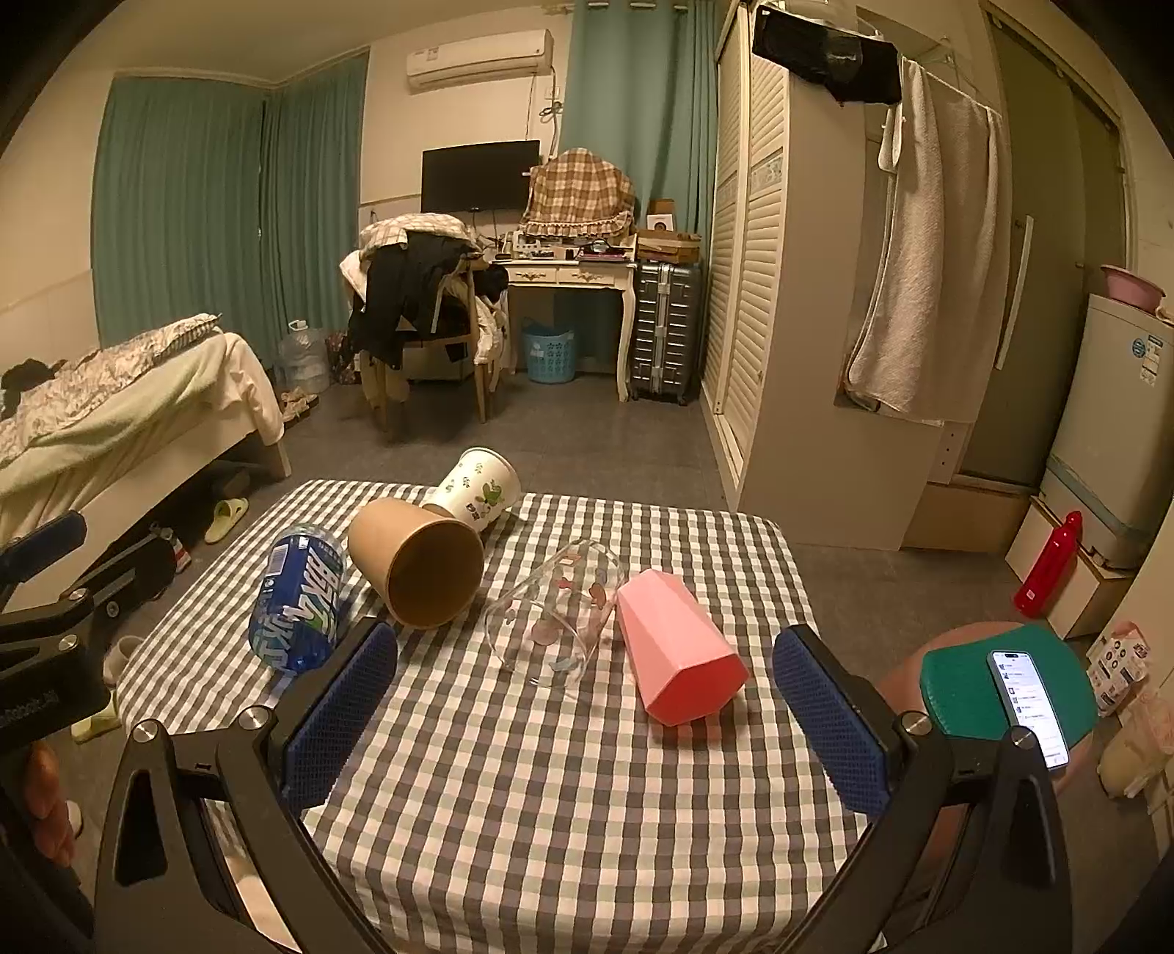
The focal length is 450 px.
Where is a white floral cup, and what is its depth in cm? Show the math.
Pixel: (478, 489)
Endpoints: (451, 470), (501, 513)
Apparent size = √((501 − 451)² + (513 − 470)²) = 66 px
Real size ≈ 6.1 cm
Depth = focal length × real size / apparent size = 450 × 6.1 / 66 = 41.6 cm
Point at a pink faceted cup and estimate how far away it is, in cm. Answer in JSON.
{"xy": [679, 661], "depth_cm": 23.3}
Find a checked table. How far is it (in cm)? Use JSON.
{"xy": [573, 808], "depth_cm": 20.6}
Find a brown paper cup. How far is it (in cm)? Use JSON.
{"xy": [415, 562], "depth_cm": 35.1}
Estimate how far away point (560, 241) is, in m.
2.098
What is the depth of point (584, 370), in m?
2.593
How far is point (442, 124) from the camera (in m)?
1.963
